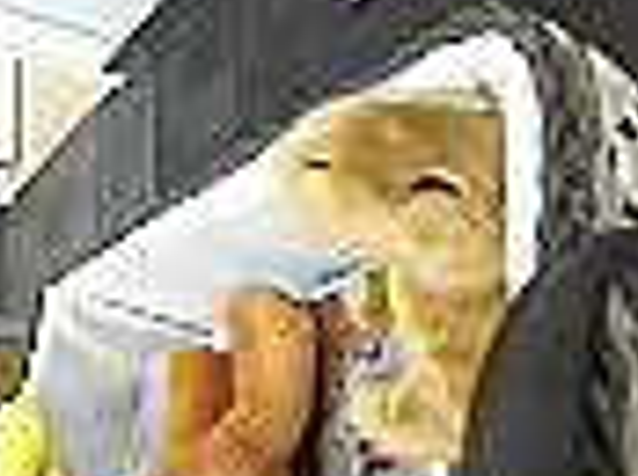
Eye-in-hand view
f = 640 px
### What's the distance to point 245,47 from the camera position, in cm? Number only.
178.8

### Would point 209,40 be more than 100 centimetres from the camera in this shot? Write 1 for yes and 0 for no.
1

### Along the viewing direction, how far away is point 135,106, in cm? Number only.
233.9

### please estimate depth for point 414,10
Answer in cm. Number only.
128.3

